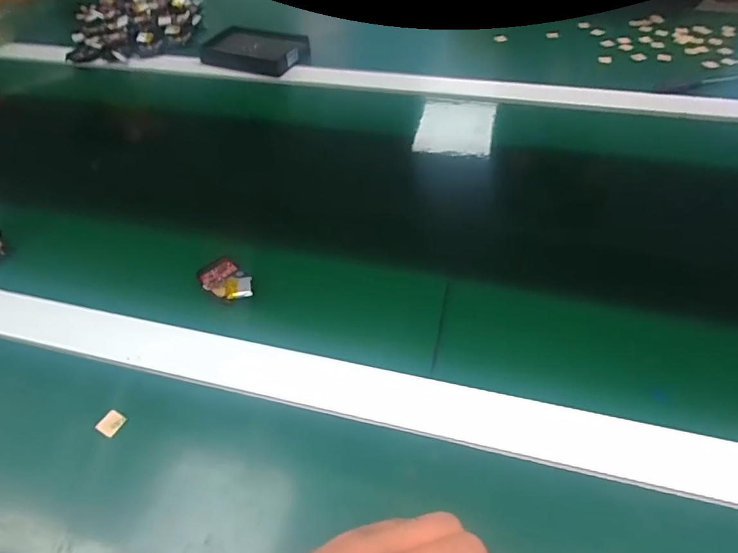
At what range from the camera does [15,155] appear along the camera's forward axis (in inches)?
36.59

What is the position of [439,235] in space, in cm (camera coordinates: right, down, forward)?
(16.4, -9.7, 110.6)

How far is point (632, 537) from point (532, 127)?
0.661 metres

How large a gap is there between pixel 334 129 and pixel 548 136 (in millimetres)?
426

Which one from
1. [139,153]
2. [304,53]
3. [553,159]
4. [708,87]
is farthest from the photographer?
[139,153]

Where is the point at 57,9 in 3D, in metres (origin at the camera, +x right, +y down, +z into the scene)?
(-0.665, -0.569, 1.011)

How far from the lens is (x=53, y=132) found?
3.252 ft

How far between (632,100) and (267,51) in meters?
0.485

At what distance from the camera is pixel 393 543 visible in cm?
21.5

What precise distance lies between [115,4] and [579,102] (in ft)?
2.416

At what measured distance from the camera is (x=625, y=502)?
57.0 centimetres

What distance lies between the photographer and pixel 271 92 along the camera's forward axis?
3.004ft

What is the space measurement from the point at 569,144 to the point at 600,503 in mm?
597

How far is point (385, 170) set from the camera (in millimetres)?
1073

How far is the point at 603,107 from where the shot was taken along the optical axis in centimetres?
58.2

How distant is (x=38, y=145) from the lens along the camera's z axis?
3.194 feet

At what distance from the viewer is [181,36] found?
731mm

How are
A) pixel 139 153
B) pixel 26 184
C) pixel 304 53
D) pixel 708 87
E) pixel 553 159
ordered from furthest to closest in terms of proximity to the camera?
pixel 139 153
pixel 26 184
pixel 553 159
pixel 304 53
pixel 708 87

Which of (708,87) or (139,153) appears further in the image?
(139,153)

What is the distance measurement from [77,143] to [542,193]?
101.1 centimetres

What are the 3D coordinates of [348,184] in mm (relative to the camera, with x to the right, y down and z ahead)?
(-47, -207, 1072)

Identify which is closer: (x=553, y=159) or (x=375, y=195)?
(x=553, y=159)

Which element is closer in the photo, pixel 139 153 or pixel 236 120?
pixel 236 120
